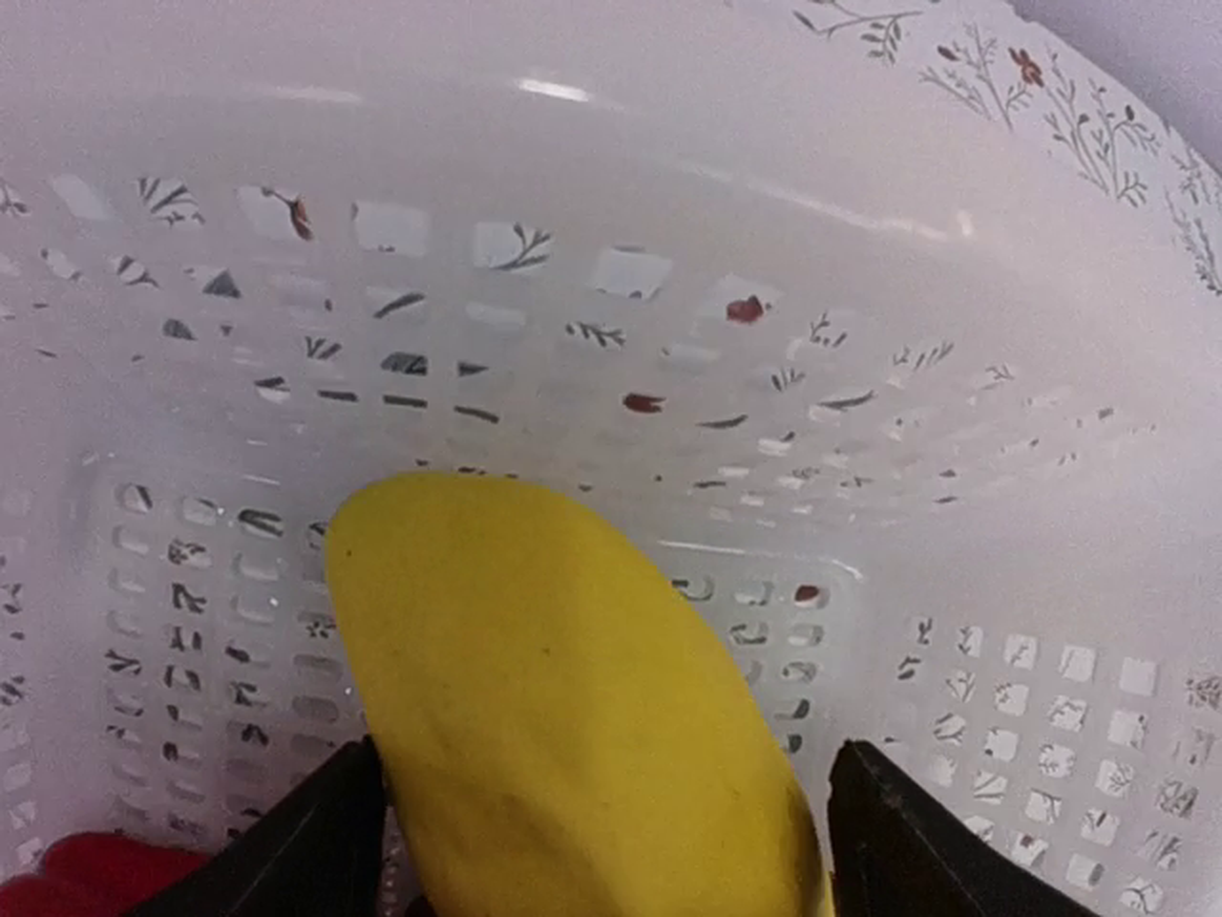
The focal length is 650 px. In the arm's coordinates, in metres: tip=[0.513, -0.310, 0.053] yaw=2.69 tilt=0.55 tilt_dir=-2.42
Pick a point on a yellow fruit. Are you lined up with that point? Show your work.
Yellow fruit: pixel (571, 707)
Where the gripper would land: (607, 779)
Error right in the image: about -0.006 m
Error up in the image: about 0.015 m
Image right, in the arm's axes = (cos(yaw), sin(yaw)) = (cos(2.69), sin(2.69)) = (-0.900, 0.436)
Image up, in the arm's axes = (-sin(yaw), cos(yaw)) = (-0.436, -0.900)
Move = error right * image right + error up * image up = -0.006 * (-0.900, 0.436) + 0.015 * (-0.436, -0.900) = (-0.001, -0.016) m
New position = tip + move = (0.513, -0.310) + (-0.001, -0.016) = (0.512, -0.326) m
Length of the move = sqrt((-0.001)^2 + (-0.016)^2) = 0.016 m
Lined up (within 0.02 m)? 0.016 < 0.02, so yes
